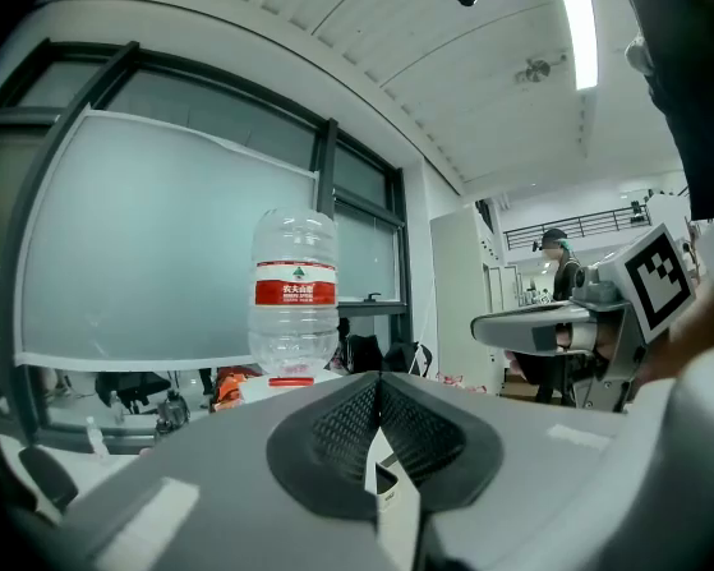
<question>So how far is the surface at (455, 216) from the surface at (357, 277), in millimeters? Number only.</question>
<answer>964</answer>
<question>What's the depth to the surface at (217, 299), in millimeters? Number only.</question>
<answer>842</answer>
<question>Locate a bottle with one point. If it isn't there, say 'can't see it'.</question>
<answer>(296, 298)</answer>
